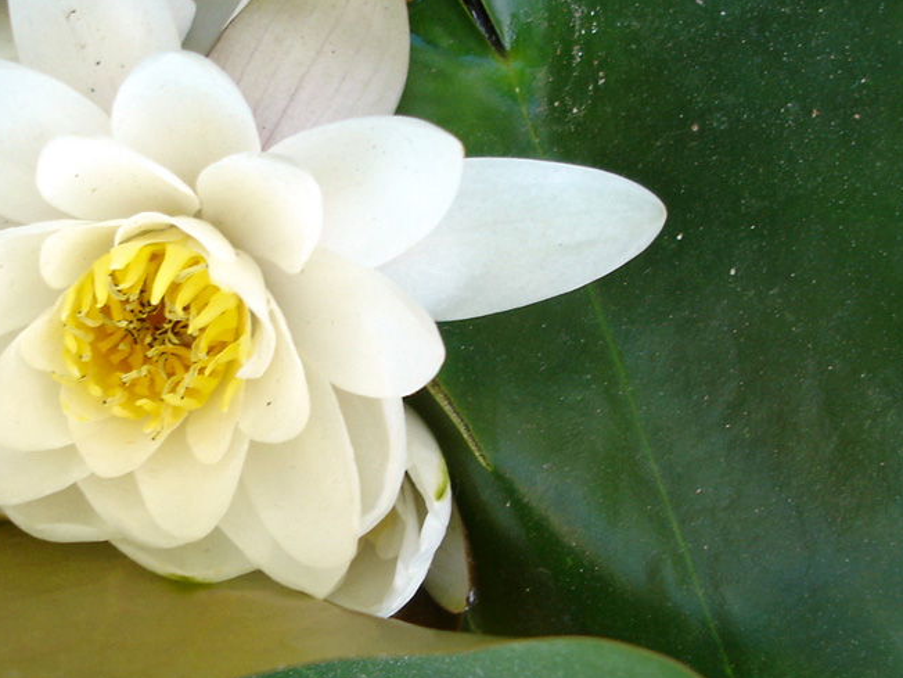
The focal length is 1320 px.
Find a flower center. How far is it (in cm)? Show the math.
Position in the image: (153, 330)
Endpoints: (101, 255), (225, 405)
Size in the image = √((225 − 101)² + (405 − 255)²) = 195 px
Physical size ≈ 2.6 cm
Depth = focal length × physical size ÷ size in the image = 1320 × 2.6 ÷ 195 = 17.6 cm
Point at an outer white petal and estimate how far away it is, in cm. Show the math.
Position in the image: (528, 235)
Endpoints: (392, 277), (662, 203)
Size in the image = √((662 − 392)² + (277 − 203)²) = 280 px
Physical size ≈ 3.8 cm
Depth = focal length × physical size ÷ size in the image = 1320 × 3.8 ÷ 280 = 17.9 cm
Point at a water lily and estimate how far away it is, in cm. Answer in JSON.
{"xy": [148, 240], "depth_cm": 17.2}
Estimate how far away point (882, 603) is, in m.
0.20
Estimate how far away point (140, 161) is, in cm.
16.2
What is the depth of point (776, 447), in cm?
20.3
